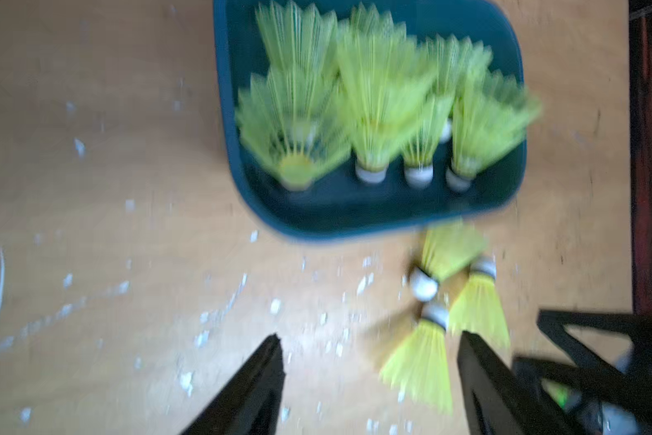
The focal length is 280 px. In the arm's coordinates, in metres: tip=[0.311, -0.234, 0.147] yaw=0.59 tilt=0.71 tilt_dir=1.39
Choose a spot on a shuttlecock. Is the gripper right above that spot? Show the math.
Shuttlecock: at (287, 118)
Spot straight below the gripper: (271, 263)
Error right in the image ≈ -0.001 m
Error up in the image ≈ 0.093 m
Image right, in the arm's axes = (cos(yaw), sin(yaw)) = (cos(0.59), sin(0.59)) = (0.831, 0.556)
Image up, in the arm's axes = (-sin(yaw), cos(yaw)) = (-0.556, 0.831)
Move = error right × image right + error up × image up = -0.001 × (0.831, 0.556) + 0.093 × (-0.556, 0.831) = (-0.053, 0.077) m
New position = tip + move = (0.311, -0.234) + (-0.053, 0.077) = (0.258, -0.157) m
Distance to move = √((-0.053)² + 0.077²) = 0.093 m
Lined up (within 0.02 m)? 0.093 ≥ 0.02, so no
